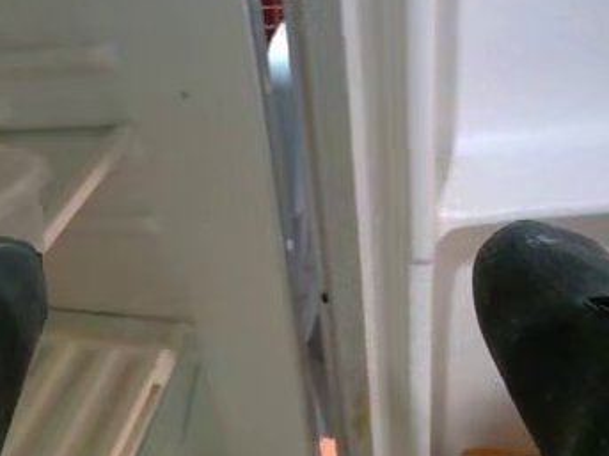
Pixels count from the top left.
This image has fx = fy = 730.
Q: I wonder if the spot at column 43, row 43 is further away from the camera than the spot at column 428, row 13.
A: yep
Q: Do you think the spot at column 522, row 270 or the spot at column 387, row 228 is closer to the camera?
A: the spot at column 522, row 270
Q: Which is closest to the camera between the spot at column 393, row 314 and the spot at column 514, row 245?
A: the spot at column 514, row 245
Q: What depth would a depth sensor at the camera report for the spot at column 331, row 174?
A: ~44.7 centimetres
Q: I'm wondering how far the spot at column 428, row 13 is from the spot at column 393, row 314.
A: ~19.4 centimetres
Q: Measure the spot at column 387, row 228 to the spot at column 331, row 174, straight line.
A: ~5.8 centimetres
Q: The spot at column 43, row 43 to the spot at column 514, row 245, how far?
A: ~38.7 centimetres
